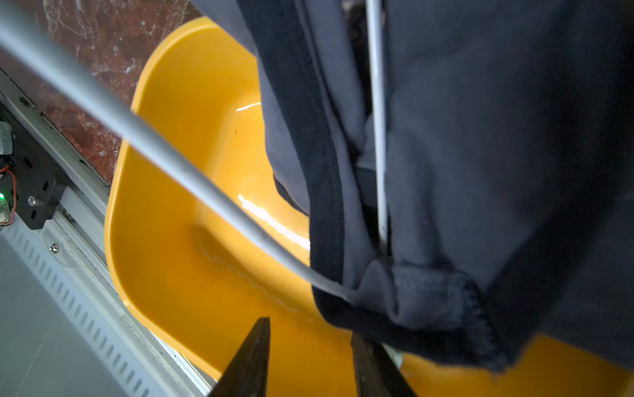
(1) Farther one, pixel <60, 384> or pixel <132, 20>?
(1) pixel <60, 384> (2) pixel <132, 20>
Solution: 1
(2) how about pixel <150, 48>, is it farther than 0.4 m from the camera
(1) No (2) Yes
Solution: 1
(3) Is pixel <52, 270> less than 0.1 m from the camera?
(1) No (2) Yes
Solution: 1
